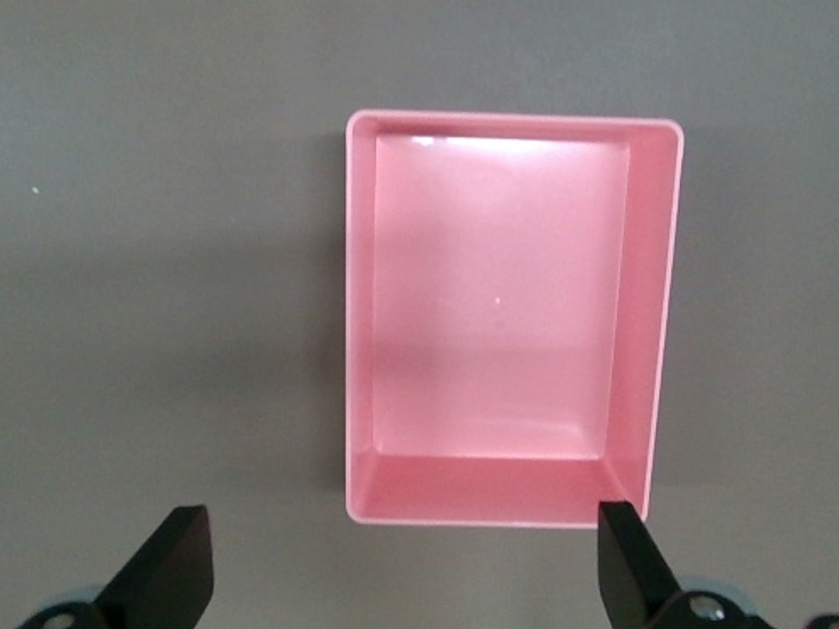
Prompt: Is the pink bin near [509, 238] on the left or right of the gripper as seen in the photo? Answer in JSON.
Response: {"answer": "right"}

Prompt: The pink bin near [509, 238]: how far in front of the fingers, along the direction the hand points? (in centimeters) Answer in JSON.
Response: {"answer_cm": 42.2}

